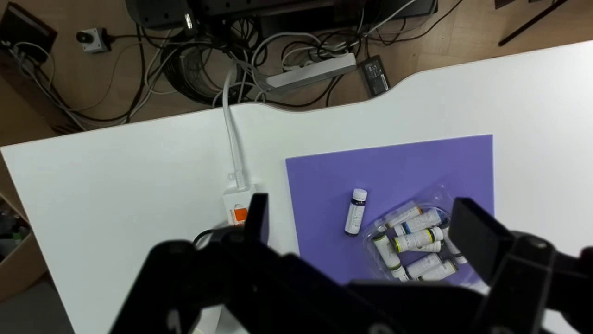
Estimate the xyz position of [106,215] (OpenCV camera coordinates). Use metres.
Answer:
(-0.354, 0.087, 0.628)

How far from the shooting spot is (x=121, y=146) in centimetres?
58.6

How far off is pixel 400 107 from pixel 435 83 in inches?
2.41

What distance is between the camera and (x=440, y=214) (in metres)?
0.55

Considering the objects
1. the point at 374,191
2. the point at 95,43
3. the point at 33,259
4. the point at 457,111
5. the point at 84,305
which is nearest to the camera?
the point at 457,111

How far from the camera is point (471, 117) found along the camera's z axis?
1.708 feet

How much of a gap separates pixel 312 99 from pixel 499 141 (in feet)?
2.75

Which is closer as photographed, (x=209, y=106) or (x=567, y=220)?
(x=567, y=220)

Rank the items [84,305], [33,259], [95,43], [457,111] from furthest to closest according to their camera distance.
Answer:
[95,43] > [33,259] > [84,305] > [457,111]

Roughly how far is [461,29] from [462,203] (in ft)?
4.07

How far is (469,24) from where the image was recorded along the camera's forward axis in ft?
3.84

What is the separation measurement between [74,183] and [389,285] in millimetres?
675

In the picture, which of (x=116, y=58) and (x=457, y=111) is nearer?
(x=457, y=111)

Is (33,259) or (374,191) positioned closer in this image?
(374,191)

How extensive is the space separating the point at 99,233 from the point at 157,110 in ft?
2.83

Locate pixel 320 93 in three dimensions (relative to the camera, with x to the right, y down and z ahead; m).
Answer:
(0.086, -0.284, 1.282)

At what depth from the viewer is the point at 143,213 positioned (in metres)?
0.62

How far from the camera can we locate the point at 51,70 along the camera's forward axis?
4.663 feet

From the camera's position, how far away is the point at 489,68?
1.641 ft

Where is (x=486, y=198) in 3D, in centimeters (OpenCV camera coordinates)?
(30.7, 5.0, 55.3)

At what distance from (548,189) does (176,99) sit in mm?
1257

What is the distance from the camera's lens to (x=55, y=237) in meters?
0.65

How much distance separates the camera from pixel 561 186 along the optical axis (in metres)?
0.54
